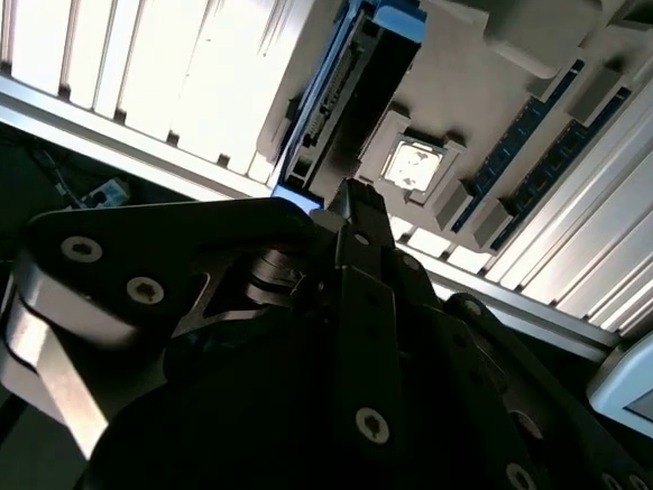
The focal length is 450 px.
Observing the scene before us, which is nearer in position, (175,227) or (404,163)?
(175,227)

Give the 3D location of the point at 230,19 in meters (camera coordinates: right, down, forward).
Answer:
(-0.062, -0.145, 0.283)

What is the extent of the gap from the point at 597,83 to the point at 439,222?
137mm

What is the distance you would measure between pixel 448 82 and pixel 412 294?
22.8 cm

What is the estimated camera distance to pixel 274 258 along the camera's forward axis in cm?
10.9

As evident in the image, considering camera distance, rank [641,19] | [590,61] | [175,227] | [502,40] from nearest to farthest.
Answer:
[175,227] → [502,40] → [641,19] → [590,61]

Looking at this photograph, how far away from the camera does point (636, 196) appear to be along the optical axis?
0.349m

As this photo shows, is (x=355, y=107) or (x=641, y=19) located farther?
(x=641, y=19)

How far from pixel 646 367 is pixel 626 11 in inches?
12.28

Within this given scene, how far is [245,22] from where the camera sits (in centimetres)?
28.3

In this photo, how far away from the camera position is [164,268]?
0.079 meters

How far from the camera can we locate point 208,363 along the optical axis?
0.237 ft

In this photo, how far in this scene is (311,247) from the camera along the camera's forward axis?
0.383 ft

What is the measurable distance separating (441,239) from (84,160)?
1.154 m

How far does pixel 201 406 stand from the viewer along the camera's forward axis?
64mm

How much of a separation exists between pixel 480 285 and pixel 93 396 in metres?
0.376

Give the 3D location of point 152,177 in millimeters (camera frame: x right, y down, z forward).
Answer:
(-136, -52, 343)

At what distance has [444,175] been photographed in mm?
324

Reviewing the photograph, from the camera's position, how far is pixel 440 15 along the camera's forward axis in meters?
0.274

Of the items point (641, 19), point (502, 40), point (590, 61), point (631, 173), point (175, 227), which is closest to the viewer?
point (175, 227)

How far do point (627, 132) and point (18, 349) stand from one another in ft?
1.244

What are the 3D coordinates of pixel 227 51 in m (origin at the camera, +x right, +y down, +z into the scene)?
(-0.066, -0.129, 0.293)

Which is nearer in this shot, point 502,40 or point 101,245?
point 101,245
